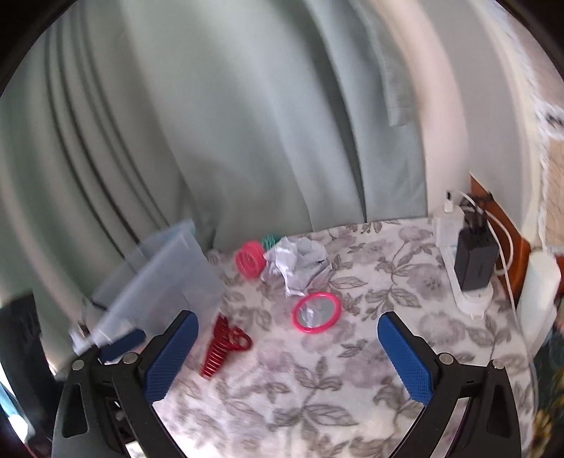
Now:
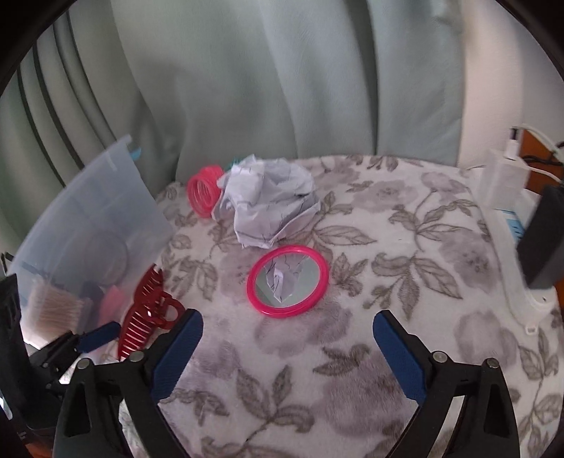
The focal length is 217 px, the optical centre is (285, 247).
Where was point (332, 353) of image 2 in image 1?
[347, 346]
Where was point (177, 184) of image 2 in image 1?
[215, 251]
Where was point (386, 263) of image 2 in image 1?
[373, 295]
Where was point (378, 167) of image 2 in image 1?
[368, 231]
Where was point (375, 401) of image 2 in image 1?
[374, 366]
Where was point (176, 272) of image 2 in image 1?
[237, 317]
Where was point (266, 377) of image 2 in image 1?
[311, 365]
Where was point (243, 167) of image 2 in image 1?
[284, 248]
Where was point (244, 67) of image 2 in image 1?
[269, 168]
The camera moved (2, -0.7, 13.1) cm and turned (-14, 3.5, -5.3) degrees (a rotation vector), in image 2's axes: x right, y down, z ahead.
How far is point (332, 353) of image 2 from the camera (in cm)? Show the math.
Match in image 1: (347, 346)
Lens distortion: too large to triangulate
Estimated depth ≈ 13.0 cm
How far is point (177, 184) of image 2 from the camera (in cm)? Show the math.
Match in image 1: (215, 251)
Lens distortion: too large to triangulate
Estimated depth ≈ 43.0 cm
